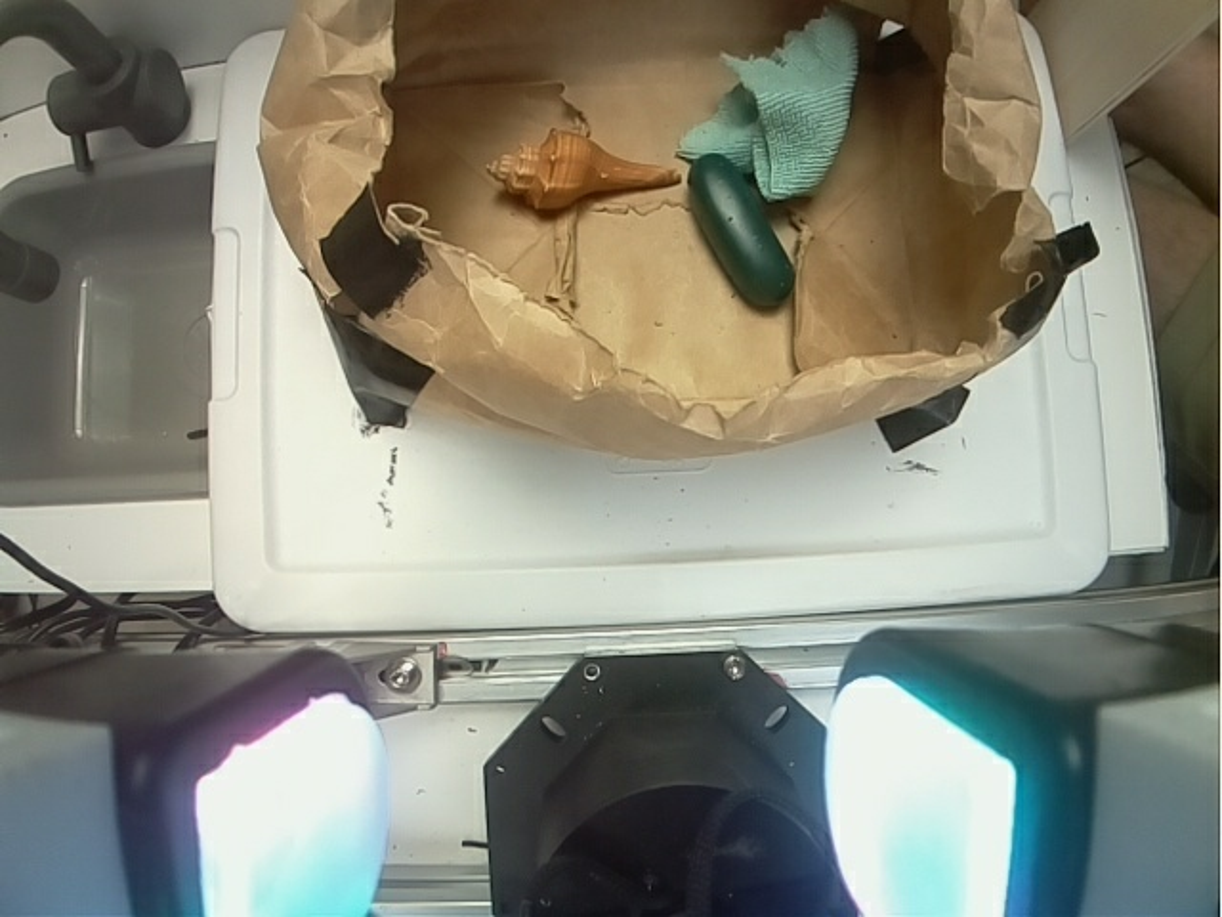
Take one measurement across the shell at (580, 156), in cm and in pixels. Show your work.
Physical size: about 2.8 cm
Endpoints: (574, 131), (590, 198)
Size in pixels = sqrt((590 - 574)^2 + (198 - 131)^2) = 69 px
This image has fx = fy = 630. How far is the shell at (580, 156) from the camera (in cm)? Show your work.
Distance from the camera = focal length * physical size / size in pixels = 630 * 2.8 / 69 = 25.6 cm
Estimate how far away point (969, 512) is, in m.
0.277
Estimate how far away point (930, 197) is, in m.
0.275
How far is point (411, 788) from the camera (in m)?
0.289
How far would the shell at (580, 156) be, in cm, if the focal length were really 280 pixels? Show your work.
Distance from the camera = focal length * physical size / size in pixels = 280 * 2.8 / 69 = 11.4 cm
